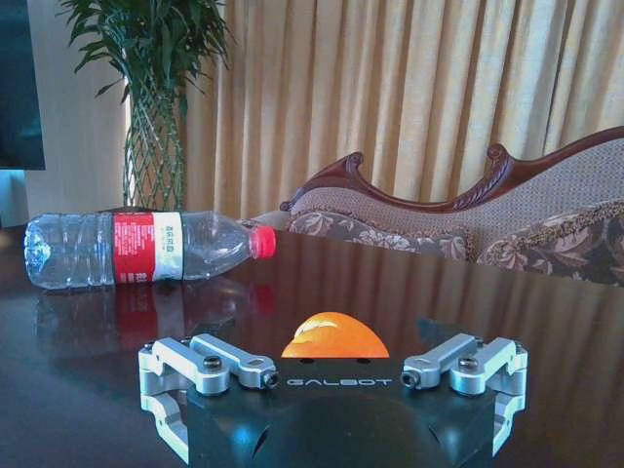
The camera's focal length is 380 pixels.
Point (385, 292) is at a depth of 1.2 feet.
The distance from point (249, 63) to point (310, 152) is 2.2 feet.
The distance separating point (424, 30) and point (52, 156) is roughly 7.3 feet.
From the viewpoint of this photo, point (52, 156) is 7.3 feet away.
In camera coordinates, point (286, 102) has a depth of 7.5 feet.
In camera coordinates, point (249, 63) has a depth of 7.6 feet.
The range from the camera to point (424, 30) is 6.4 feet.
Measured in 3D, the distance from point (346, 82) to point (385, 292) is 6.6 feet.
